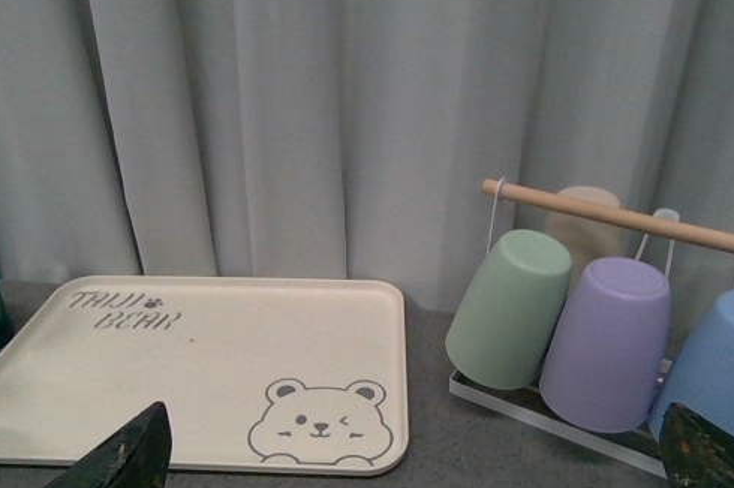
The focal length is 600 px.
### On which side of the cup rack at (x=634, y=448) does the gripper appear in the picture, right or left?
left

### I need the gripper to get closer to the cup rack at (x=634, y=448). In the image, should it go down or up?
down

